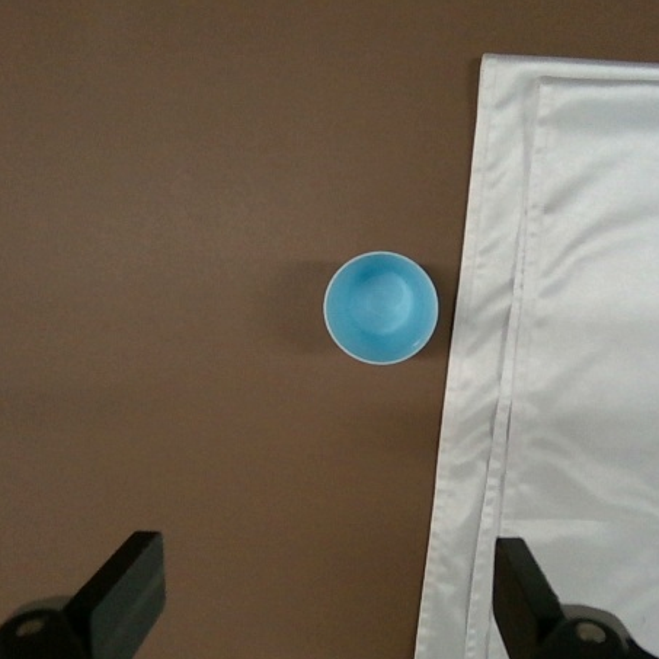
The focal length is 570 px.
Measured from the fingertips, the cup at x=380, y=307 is 31.0 centimetres away.
